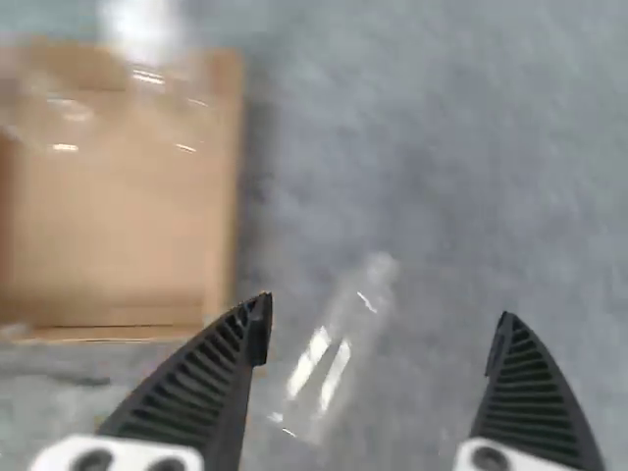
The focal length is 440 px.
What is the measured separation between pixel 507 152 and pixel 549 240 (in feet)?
0.206

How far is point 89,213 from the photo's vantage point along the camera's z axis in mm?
274

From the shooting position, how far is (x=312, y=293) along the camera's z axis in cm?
27.5

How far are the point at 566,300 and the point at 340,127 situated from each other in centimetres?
18.2

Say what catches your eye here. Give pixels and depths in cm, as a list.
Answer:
- lone bottle (330, 357): 27.1 cm

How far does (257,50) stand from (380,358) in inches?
8.42

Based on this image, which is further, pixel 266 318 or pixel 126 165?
pixel 126 165

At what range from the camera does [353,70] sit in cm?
29.4

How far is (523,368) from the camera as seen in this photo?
0.097m

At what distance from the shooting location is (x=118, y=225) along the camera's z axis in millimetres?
273

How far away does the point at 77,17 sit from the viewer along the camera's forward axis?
0.294 m

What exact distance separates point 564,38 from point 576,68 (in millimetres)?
22

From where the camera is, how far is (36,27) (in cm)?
29.1

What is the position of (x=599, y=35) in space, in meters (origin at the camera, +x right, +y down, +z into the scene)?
(0.191, -0.139, 0.306)

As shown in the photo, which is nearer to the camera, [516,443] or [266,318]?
[516,443]

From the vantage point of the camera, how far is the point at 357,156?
286 millimetres

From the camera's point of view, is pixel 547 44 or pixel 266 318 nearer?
pixel 266 318

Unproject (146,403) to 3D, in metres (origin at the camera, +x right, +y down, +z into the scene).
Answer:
(-0.035, 0.033, 0.088)
